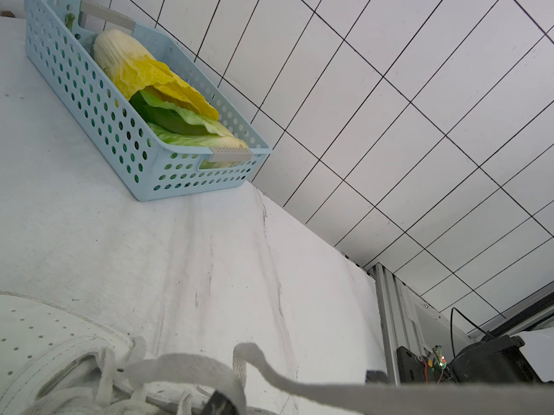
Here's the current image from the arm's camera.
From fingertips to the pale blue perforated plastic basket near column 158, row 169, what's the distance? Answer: 0.264 meters.
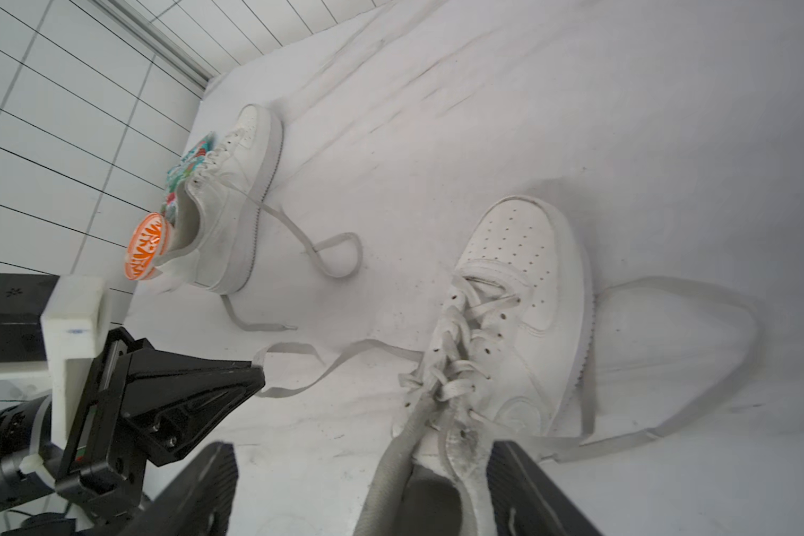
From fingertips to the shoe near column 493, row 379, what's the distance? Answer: 0.150 meters.
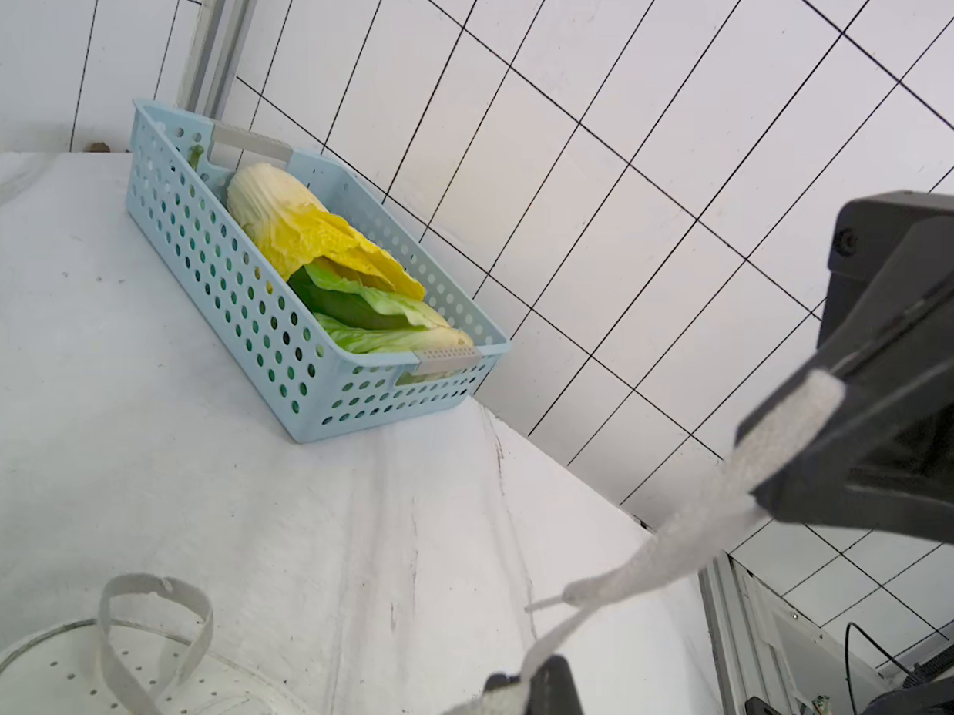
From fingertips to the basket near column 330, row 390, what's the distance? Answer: 0.256 meters.
